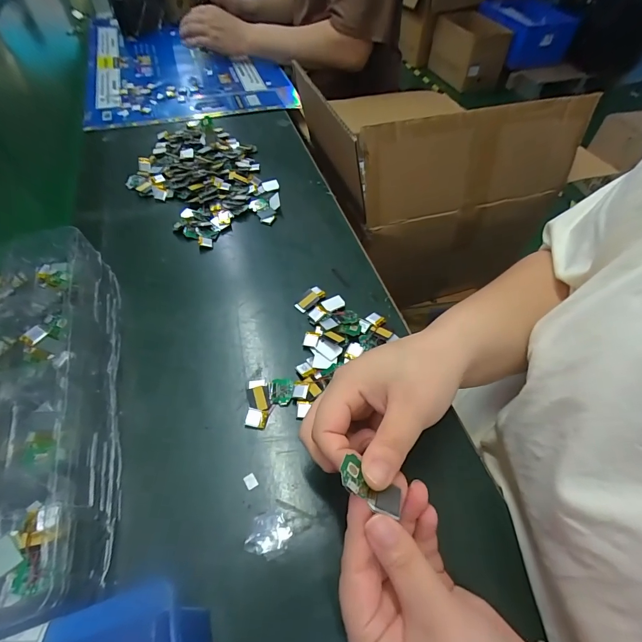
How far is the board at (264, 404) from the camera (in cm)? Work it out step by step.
Edges: (261, 378), (261, 430)
True size: about 4.5 cm
Apparent size = 430 - 378 = 52 px
Focal length: about 370 px
Distance from the camera = focal length * true size / apparent size = 370 * 4.5 / 52 = 32.0 cm
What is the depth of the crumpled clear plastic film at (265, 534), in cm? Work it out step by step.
Edges: (281, 510), (261, 555)
True size: about 3.5 cm
Apparent size = sqrt((281 - 261)^2 + (555 - 510)^2) = 49 px
Distance from the camera = focal length * true size / apparent size = 370 * 3.5 / 49 = 26.4 cm
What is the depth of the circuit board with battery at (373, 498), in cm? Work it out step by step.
Edges: (341, 464), (401, 511)
True size: about 4.1 cm
Apparent size = sqrt((401 - 341)^2 + (511 - 464)^2) = 76 px
Distance from the camera = focal length * true size / apparent size = 370 * 4.1 / 76 = 20.0 cm
